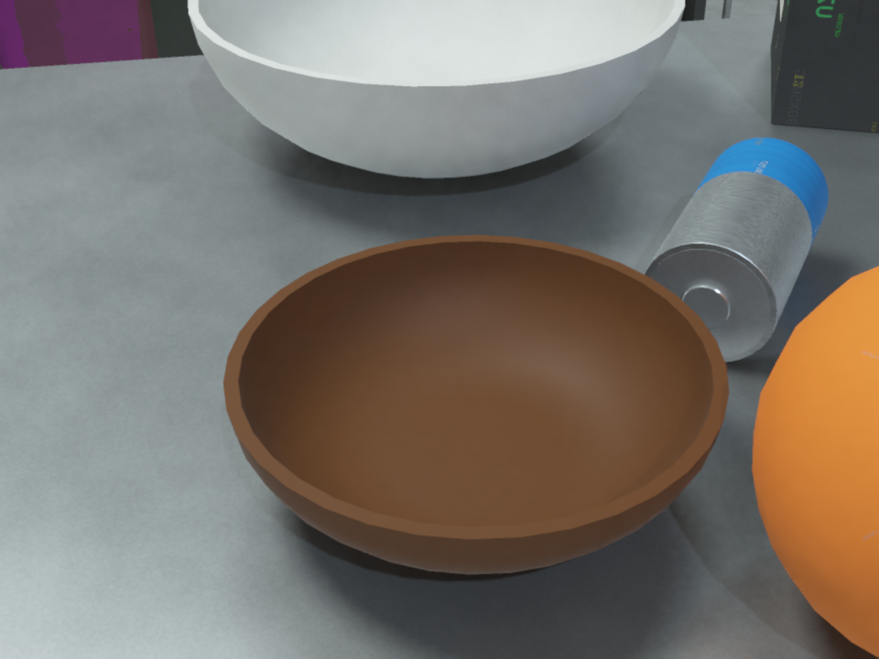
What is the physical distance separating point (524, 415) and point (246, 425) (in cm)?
6.9

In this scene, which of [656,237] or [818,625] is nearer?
[818,625]

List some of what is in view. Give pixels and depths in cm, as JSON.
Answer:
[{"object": "bowl", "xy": [475, 401], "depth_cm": 27.2}]

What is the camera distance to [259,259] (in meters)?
0.332

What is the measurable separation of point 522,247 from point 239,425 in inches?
3.46

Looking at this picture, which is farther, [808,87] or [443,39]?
[443,39]

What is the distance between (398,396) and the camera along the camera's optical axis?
0.274 meters

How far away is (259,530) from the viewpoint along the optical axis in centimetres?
24.5

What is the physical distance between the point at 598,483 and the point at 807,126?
20.0cm

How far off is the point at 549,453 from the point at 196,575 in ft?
0.257

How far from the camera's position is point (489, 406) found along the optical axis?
271 mm

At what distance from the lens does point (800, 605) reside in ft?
0.743

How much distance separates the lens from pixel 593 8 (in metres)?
0.416

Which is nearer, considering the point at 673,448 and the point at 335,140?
the point at 673,448

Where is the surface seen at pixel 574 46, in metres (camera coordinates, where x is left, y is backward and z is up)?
(-0.047, -0.417, 0.099)

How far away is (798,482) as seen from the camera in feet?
0.631

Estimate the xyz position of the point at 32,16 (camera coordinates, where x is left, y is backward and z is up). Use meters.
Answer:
(0.861, -2.519, 0.663)

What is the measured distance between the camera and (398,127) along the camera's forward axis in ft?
1.052
